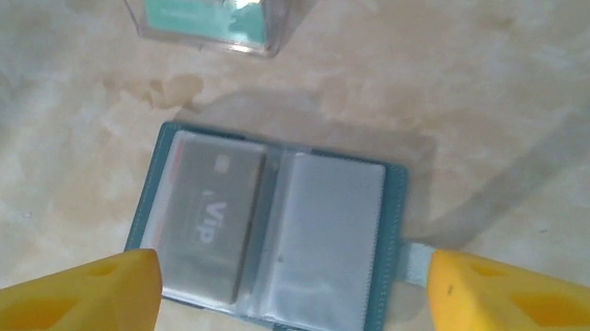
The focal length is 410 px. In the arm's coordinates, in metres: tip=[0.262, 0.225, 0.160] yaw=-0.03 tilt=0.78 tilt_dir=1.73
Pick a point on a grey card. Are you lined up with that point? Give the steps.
Grey card: pixel (209, 215)
Spot straight below the gripper: (339, 258)
Offset right in the picture ≈ -0.075 m
Offset up in the picture ≈ 0.024 m
Picture right, in the arm's axes = (cos(yaw), sin(yaw)) = (cos(-0.03), sin(-0.03)) = (1.000, -0.030)
Picture up, in the arm's axes = (-sin(yaw), cos(yaw)) = (0.030, 1.000)
Move = offset right * picture right + offset up * picture up = -0.075 * (1.000, -0.030) + 0.024 * (0.030, 1.000) = (-0.074, 0.026) m
Target = tip + move = (0.262, 0.225) + (-0.074, 0.026) = (0.188, 0.251) m
Length of the move = sqrt((-0.074)^2 + 0.026^2) = 0.078 m
Lined up (within 0.02 m)? 0.078 >= 0.02, so no
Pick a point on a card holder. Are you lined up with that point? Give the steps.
Card holder: pixel (328, 251)
Spot straight below the gripper: (339, 258)
Offset right in the picture ≈ -0.006 m
Offset up in the picture ≈ 0.004 m
Picture right, in the arm's axes = (cos(yaw), sin(yaw)) = (cos(-0.03), sin(-0.03)) = (1.000, -0.030)
Picture up, in the arm's axes = (-sin(yaw), cos(yaw)) = (0.030, 1.000)
Move = offset right * picture right + offset up * picture up = -0.006 * (1.000, -0.030) + 0.004 * (0.030, 1.000) = (-0.006, 0.004) m
Target = tip + move = (0.262, 0.225) + (-0.006, 0.004) = (0.256, 0.229) m
Length of the move = sqrt((-0.006)^2 + 0.004^2) = 0.007 m
Lined up (within 0.02 m)? 0.007 < 0.02, so yes
